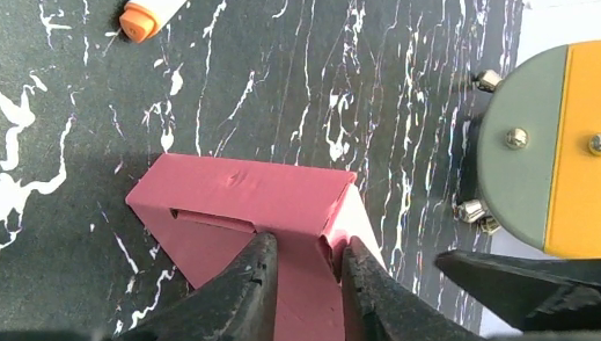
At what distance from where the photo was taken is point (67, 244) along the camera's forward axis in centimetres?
15.9

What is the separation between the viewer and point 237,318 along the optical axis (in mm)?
86

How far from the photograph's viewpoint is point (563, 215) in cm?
48.3

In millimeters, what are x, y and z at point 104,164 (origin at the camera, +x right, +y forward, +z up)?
(-65, 168, 2)

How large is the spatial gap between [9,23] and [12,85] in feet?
0.055

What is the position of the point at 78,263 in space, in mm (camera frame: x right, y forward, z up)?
(-72, 162, -30)

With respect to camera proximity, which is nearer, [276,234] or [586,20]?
[276,234]

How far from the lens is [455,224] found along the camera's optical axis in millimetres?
558

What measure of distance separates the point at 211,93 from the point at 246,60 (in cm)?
2.7

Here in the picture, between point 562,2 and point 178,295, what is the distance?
32.57 inches

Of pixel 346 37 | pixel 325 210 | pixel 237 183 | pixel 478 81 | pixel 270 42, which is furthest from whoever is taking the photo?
pixel 478 81

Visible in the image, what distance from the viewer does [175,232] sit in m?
0.176

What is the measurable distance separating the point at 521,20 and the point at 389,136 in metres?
0.557

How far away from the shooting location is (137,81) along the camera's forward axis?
0.177m

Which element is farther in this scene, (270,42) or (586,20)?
(586,20)

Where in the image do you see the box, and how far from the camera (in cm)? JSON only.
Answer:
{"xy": [237, 188], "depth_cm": 15.9}

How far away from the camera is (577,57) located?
51.0cm

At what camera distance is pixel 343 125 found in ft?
1.019
